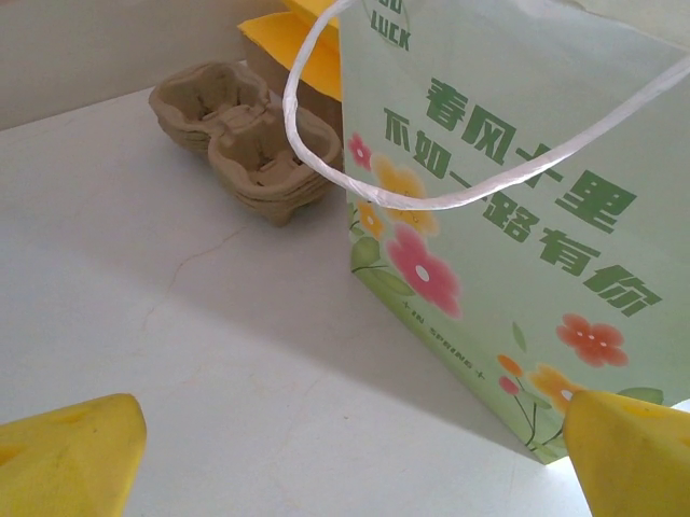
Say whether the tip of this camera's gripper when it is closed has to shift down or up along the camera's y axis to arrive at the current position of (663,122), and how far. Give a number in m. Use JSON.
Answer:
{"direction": "up", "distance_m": 0.070}

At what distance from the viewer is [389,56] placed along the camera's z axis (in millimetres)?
181

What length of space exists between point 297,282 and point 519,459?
0.708 feet

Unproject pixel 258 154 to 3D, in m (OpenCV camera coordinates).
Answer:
(-0.084, -0.099, 0.406)

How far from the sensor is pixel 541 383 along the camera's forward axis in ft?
0.756

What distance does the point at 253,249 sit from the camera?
15.44 inches

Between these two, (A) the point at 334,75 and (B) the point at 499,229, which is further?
(A) the point at 334,75

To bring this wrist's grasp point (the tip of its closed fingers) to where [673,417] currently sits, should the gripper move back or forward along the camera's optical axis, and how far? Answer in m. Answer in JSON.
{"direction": "back", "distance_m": 0.018}

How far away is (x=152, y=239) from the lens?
40.0 centimetres

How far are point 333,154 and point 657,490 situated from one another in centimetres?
33.1

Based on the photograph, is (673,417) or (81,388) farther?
(81,388)

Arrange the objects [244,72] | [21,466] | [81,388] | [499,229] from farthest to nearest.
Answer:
[244,72], [81,388], [499,229], [21,466]

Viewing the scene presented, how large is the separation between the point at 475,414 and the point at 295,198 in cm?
21.9

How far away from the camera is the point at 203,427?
0.991ft

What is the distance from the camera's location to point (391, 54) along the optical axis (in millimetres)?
179

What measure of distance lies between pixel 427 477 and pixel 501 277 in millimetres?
160

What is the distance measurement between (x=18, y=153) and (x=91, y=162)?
89mm

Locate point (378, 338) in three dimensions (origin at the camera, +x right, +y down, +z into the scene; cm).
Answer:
(2.7, 6.5, 34.0)

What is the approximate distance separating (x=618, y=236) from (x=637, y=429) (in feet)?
0.288

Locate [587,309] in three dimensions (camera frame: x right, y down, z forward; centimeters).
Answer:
(9.8, 2.1, 17.0)

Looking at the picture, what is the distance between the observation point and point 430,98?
0.174 m

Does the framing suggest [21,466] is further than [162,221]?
No

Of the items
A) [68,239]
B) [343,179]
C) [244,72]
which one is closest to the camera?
[343,179]

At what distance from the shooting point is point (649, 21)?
0.344ft

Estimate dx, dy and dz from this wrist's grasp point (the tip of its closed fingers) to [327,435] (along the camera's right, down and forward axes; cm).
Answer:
(-1.5, 9.1, 20.4)

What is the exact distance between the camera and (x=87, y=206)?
426 millimetres

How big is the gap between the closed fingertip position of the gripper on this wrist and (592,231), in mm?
109
